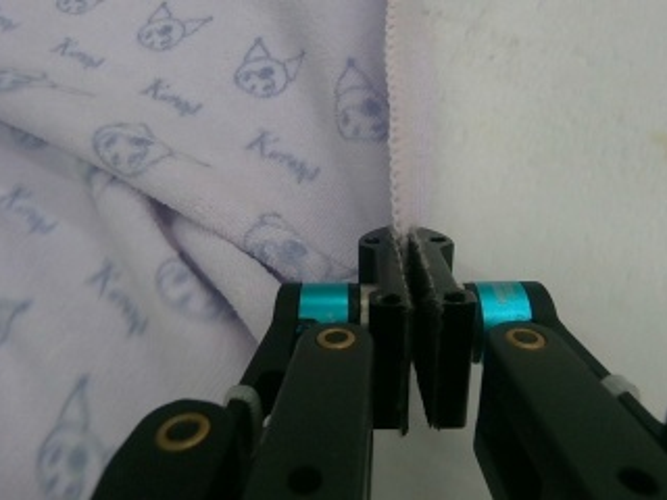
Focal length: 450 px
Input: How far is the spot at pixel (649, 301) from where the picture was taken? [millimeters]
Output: 107 millimetres
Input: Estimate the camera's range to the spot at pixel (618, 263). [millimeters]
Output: 112 millimetres
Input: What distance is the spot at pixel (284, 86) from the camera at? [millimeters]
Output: 159 millimetres
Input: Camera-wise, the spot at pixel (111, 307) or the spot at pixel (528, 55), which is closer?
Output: the spot at pixel (111, 307)
